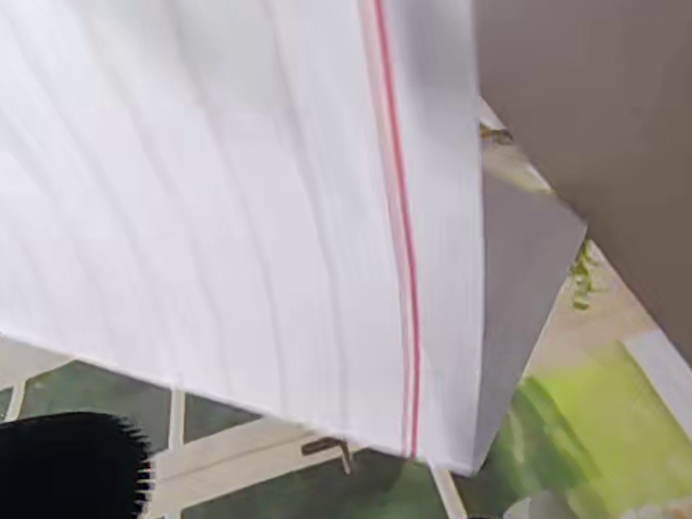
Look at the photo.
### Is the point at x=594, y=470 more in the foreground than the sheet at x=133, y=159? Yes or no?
No.

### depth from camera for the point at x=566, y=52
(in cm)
56.3 centimeters.

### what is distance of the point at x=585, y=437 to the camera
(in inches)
20.7 inches.

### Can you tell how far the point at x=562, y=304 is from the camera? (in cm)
65.0 centimeters.

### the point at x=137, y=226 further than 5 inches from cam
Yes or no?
Yes.

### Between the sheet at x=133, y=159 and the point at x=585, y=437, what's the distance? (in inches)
17.4 inches.

